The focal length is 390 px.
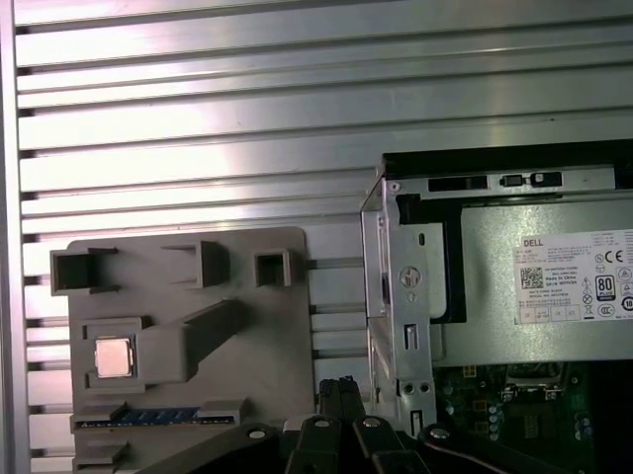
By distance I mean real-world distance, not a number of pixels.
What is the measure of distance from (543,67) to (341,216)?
22.4 centimetres

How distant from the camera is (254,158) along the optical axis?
35.6cm

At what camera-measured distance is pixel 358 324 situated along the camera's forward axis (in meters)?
0.346

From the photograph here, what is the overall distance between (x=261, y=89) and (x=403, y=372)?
0.936 feet

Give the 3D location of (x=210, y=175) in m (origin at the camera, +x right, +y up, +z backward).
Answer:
(-0.098, 0.061, -0.358)

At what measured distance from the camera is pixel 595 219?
0.184 metres

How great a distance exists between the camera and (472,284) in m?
0.186

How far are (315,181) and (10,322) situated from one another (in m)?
0.315

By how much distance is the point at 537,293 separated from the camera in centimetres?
18.5

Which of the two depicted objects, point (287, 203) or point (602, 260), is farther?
point (287, 203)

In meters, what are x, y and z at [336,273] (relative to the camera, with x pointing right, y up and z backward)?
(0.018, -0.028, -0.349)

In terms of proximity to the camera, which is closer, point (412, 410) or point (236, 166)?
point (412, 410)

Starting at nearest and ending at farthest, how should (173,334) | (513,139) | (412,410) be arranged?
(412,410)
(173,334)
(513,139)

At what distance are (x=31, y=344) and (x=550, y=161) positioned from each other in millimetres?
438

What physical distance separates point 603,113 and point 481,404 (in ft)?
0.904

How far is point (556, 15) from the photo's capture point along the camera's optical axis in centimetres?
34.6

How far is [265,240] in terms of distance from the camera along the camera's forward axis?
349mm

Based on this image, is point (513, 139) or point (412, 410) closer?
point (412, 410)

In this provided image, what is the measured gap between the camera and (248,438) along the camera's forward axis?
10.2cm

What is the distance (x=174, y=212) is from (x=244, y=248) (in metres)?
0.075

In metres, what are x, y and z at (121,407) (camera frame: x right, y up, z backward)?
(-0.173, -0.147, -0.342)

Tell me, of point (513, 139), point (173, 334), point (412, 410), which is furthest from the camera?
point (513, 139)

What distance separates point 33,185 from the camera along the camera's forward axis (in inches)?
14.44
